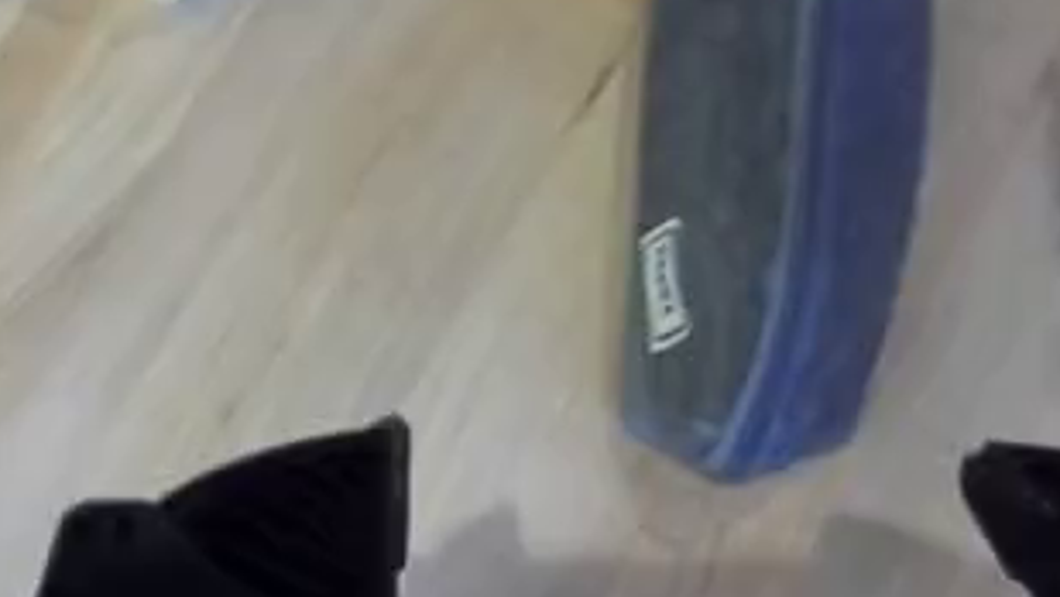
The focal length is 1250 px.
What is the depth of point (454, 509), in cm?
41.8
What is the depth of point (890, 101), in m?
0.354
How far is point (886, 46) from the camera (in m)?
0.354
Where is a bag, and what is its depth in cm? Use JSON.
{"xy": [780, 108], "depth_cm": 33.4}
